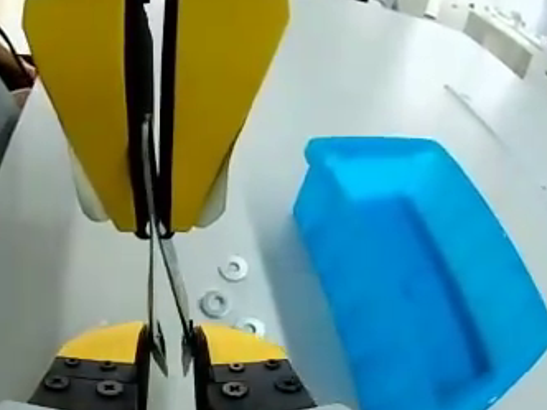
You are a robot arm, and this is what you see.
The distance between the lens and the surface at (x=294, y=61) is 40 centimeters.
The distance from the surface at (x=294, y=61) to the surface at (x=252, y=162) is 21 centimeters.
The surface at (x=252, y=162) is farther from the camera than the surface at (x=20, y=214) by 9 centimeters.
